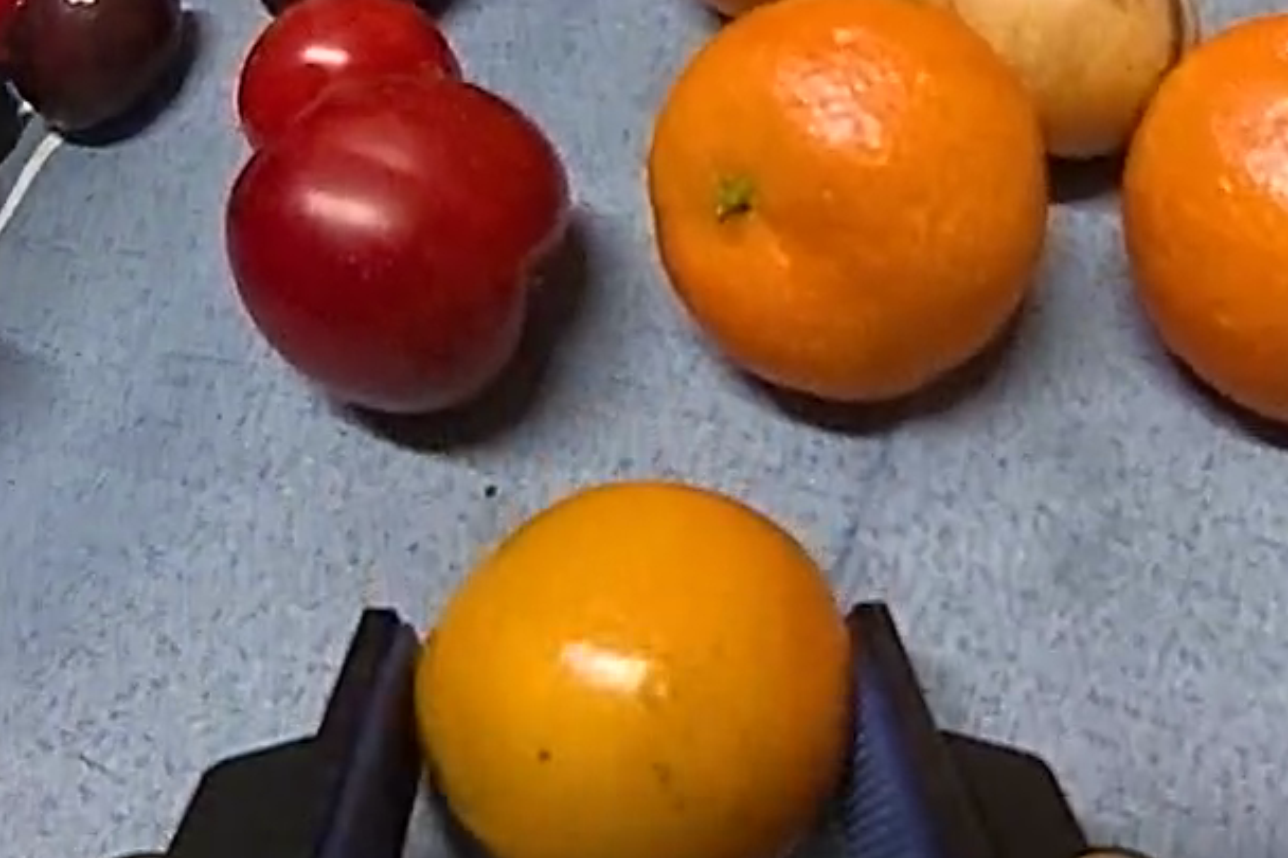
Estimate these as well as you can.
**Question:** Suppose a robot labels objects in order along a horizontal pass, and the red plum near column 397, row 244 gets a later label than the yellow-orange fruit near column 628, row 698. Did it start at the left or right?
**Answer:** right

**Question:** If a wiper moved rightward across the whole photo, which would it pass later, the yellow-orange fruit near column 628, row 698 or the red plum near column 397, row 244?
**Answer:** the yellow-orange fruit

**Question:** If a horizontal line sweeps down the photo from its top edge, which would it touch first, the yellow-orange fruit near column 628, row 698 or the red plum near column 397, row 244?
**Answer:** the red plum

